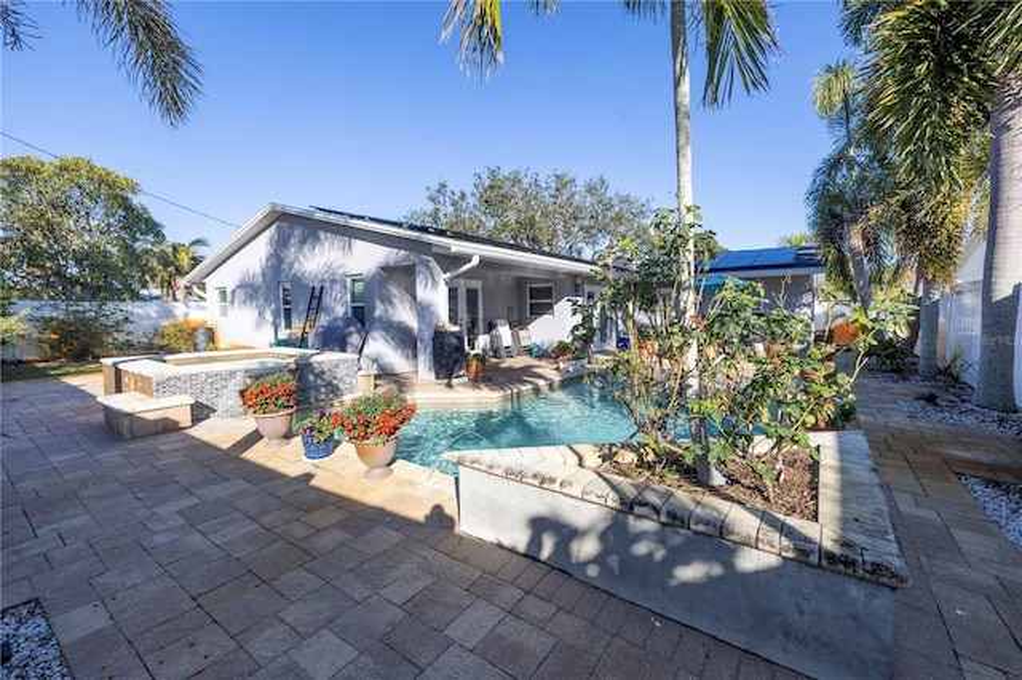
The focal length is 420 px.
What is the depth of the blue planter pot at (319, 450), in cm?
442.6
